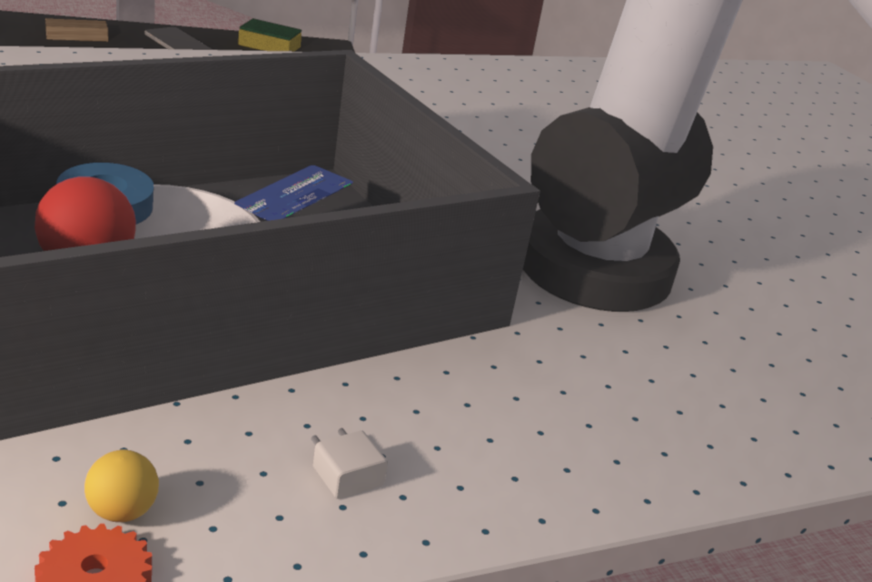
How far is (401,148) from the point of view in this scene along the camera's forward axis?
888mm

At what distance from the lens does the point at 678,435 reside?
724mm

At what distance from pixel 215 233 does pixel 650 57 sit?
35.6 cm

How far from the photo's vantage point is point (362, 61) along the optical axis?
0.94 meters

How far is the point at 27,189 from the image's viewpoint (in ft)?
2.79

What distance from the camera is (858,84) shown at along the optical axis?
1552 millimetres

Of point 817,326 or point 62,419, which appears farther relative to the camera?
point 817,326

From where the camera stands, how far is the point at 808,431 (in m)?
0.75

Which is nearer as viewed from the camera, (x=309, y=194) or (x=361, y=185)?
(x=309, y=194)

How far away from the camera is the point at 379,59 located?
1313 mm

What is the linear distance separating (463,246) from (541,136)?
15.0 centimetres

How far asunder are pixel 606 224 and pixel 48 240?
41.7 cm

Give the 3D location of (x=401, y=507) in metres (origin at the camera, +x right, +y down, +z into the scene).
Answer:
(-0.021, 0.131, 0.619)

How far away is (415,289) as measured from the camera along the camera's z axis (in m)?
0.74

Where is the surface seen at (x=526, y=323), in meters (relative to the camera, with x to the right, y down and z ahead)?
(0.073, 0.026, 0.821)

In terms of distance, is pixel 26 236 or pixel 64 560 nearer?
pixel 64 560

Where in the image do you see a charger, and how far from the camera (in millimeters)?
[349, 463], 614 millimeters

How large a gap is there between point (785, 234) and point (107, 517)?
0.74 m
